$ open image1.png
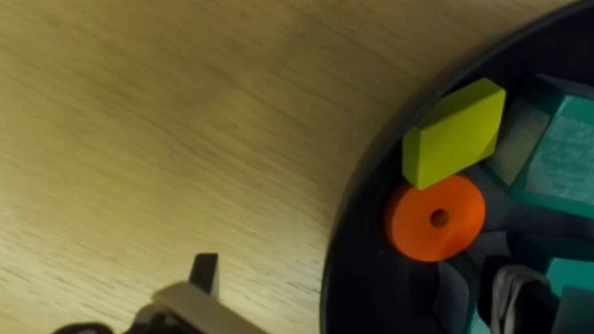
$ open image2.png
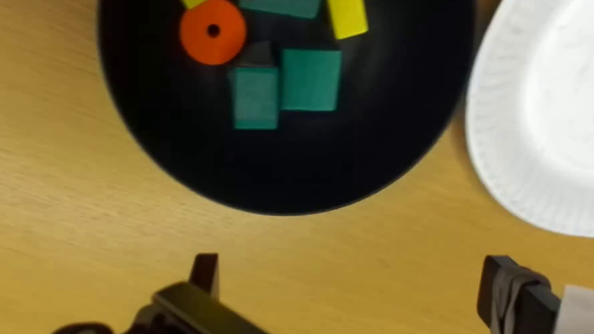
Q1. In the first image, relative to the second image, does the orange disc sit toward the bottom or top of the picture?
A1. bottom

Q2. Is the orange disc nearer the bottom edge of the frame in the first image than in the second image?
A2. yes

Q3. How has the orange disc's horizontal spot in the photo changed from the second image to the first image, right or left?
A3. right

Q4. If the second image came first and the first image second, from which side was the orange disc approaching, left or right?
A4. left

